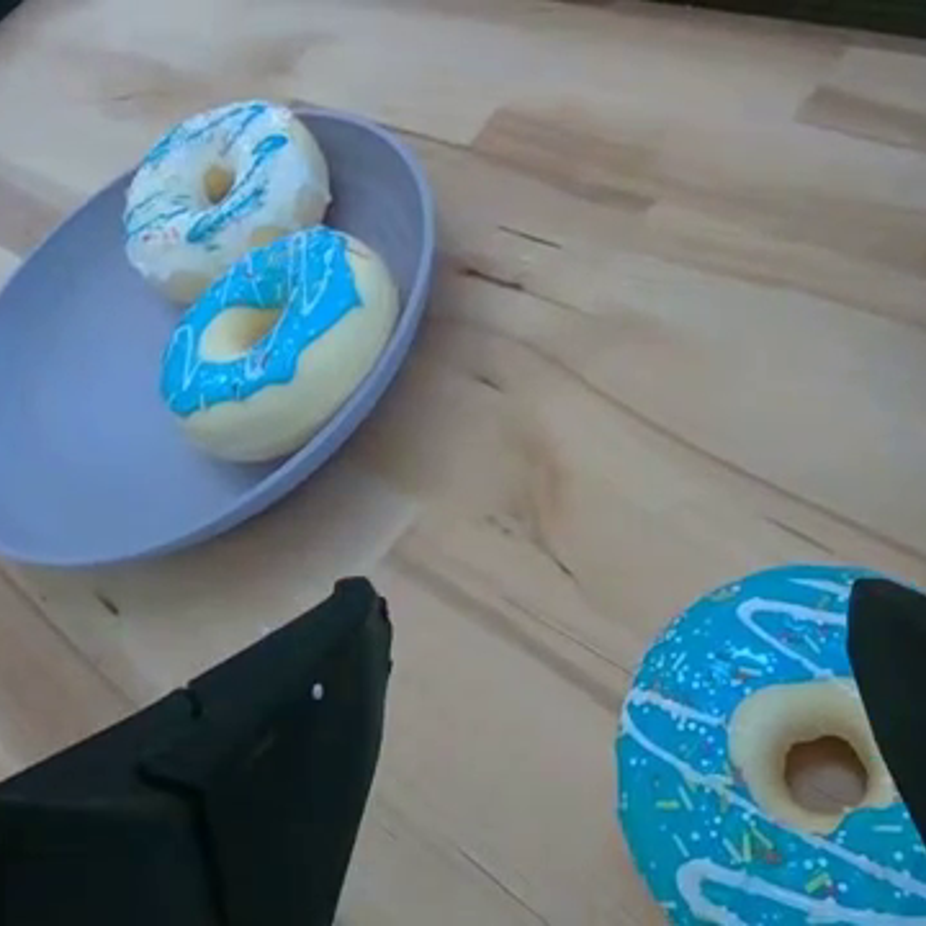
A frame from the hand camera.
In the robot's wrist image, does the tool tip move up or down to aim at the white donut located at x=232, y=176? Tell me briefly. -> Needs to go up.
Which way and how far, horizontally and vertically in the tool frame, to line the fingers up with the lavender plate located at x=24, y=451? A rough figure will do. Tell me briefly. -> It's 20 cm left and 4 cm down.
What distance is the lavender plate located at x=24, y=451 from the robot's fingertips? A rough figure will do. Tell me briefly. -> 27 cm in a straight line.
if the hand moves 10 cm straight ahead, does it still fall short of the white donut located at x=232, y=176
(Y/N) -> Y
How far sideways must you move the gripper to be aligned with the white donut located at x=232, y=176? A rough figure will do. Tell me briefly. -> Should be 12 cm left.
